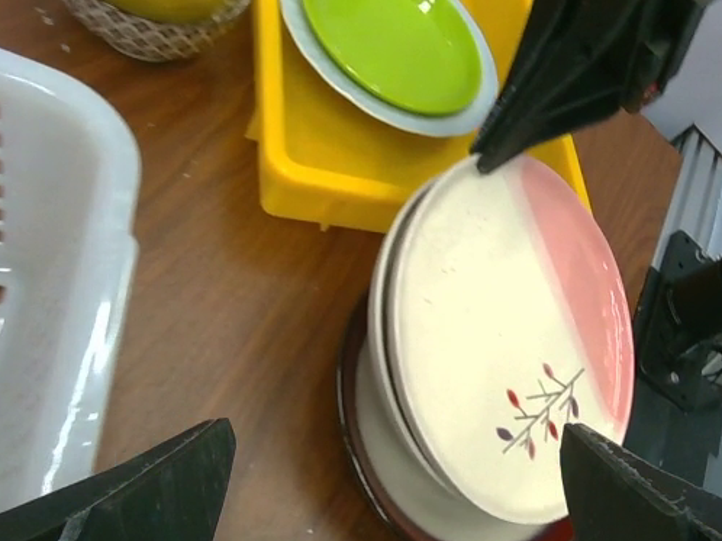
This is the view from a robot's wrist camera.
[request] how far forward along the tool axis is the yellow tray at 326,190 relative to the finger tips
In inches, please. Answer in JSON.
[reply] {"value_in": 7.4}
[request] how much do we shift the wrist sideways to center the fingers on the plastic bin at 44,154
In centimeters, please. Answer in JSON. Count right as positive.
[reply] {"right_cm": -14.1}
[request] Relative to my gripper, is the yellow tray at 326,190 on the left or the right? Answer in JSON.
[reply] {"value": "left"}
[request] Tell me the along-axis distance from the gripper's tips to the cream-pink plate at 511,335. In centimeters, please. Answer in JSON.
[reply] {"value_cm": 13.6}
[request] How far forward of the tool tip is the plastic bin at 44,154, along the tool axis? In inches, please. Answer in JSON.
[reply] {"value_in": 4.8}
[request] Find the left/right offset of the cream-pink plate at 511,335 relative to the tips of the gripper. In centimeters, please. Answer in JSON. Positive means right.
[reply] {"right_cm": 5.8}
